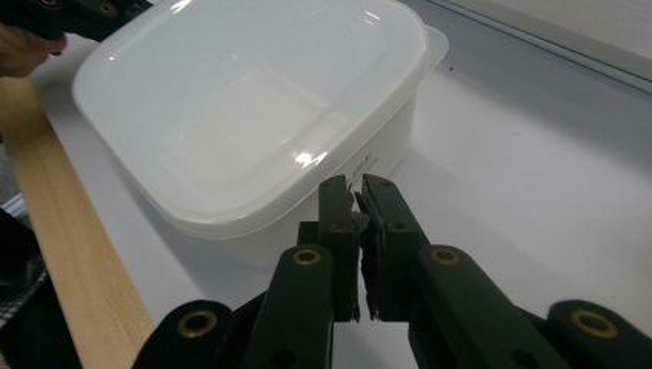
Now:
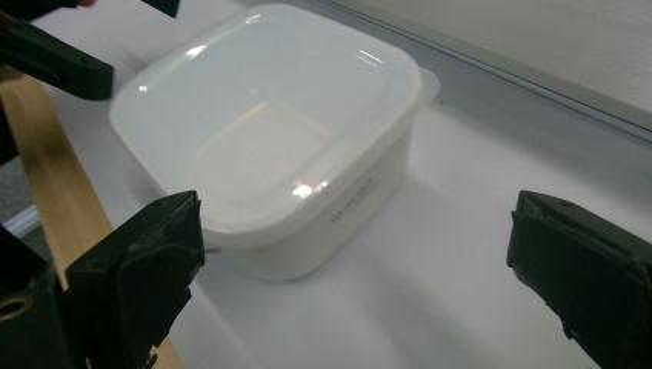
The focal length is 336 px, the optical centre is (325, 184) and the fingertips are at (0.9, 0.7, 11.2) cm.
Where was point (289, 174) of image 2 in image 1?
[276, 155]
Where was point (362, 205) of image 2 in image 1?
[358, 185]
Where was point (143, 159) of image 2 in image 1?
[115, 146]
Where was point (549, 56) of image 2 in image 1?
[575, 10]
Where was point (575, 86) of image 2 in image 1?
[605, 46]
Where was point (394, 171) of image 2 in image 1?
[395, 146]
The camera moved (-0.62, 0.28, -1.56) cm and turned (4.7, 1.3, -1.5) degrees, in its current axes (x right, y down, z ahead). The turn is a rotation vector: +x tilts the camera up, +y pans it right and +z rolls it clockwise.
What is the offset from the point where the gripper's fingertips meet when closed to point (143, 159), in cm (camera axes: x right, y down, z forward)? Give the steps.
Match in image 1: (115, 146)
Lens distortion: small
With the camera's turn undone = (115, 146) rotated by (-4.7, -1.3, 1.5) degrees = (106, 168)
Parallax in x = 106 - 143 = -37 px
Pixels from centre = 106 - 325 = -219 px
Depth = (focal length × move right - pixels from centre × move ahead) / parallax = (336 × (-0.62) - (-219) × (-1.56)) / (-37) = (-208.32 - 341.64) / (-37) = -549.96 / (-37) = 14.9 cm
Right of the camera = (x - centre x) × depth / focal length = (143 - 325) × 14.9 / 336 = -8.1 cm
Down from the camera = (y - centre y) × depth / focal length = (159 - 184) × 14.9 / 336 = -1.1 cm
From the fingertips = (right, down, depth) - fingertips = (-8.1, -1.1, 14.9) - (0.9, 0.7, 11.2) = (-9.0, -1.8, 3.7) cm
Between the fingers? no
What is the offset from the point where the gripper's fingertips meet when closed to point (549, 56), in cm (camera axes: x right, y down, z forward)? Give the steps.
Match in image 1: (575, 10)
Lens distortion: small
With the camera's turn undone = (575, 10) rotated by (-4.7, -1.3, 1.5) degrees = (558, 52)
Parallax in x = 558 - 549 = 9 px, too small to triangulate
Estimated depth ≈ 19.7 cm
Right of the camera ≈ 13.3 cm
Down from the camera ≈ -7.6 cm
From the fingertips = (right, down, depth) - fingertips = (13.3, -7.6, 19.7) - (0.9, 0.7, 11.2) = (12.4, -8.3, 8.5) cm
Between the fingers? no
